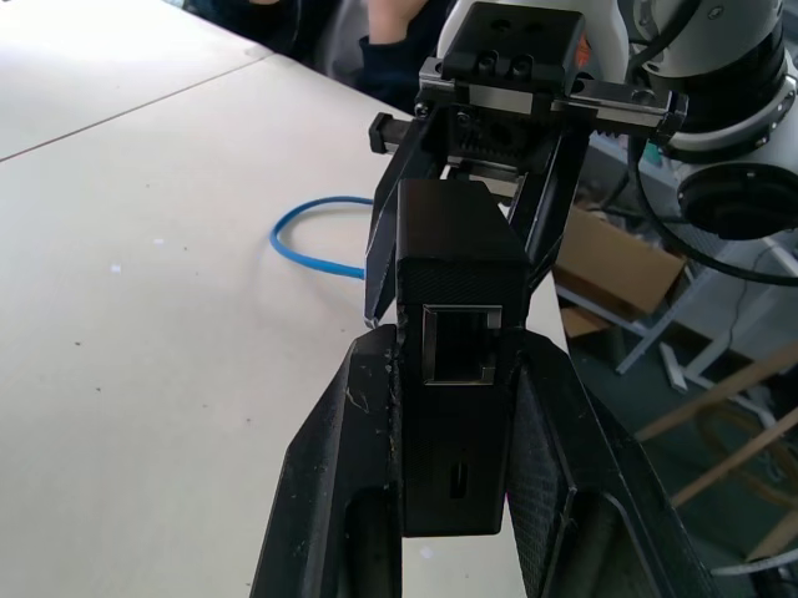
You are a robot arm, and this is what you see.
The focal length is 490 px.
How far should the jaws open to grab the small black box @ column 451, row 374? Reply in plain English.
Looks like 0.02m.

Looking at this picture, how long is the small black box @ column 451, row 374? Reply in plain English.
Around 0.07m, longest side.

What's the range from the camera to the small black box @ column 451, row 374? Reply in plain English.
The camera is 0.08m from the small black box @ column 451, row 374.

